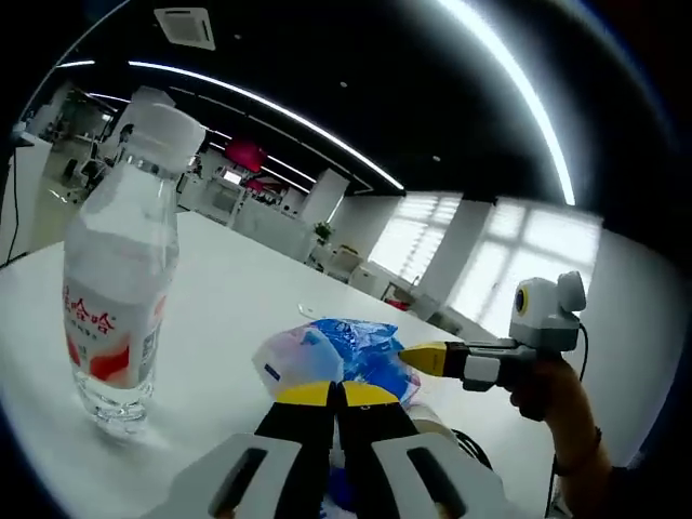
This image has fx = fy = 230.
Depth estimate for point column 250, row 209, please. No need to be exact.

Roughly 1.14 m.

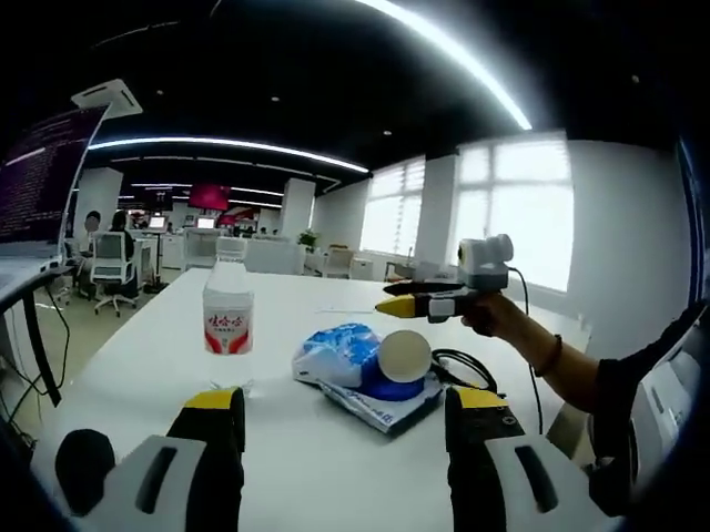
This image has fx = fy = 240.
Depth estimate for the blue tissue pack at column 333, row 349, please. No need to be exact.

Roughly 0.28 m.

